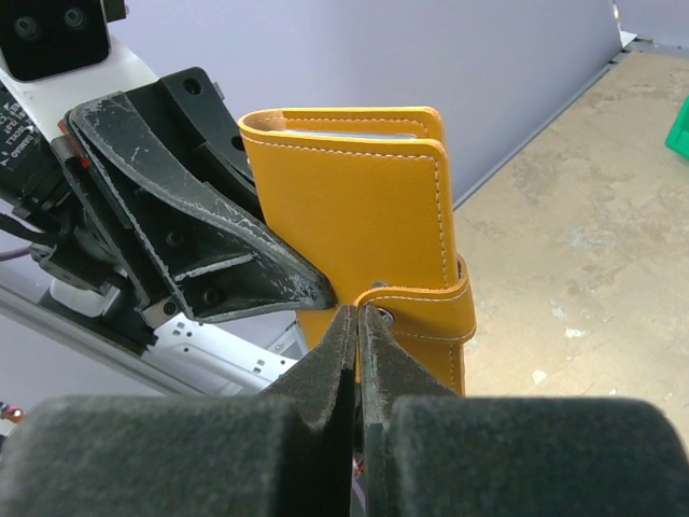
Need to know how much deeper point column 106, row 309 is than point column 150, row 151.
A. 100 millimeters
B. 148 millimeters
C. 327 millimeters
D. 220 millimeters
C. 327 millimeters
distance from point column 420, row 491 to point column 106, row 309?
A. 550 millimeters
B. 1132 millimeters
A. 550 millimeters
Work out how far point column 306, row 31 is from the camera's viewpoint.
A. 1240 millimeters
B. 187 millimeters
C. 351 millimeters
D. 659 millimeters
D. 659 millimeters
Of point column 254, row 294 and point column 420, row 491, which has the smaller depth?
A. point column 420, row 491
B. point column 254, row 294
A. point column 420, row 491
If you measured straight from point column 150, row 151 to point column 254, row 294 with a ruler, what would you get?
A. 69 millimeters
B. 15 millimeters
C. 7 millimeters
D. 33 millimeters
A. 69 millimeters
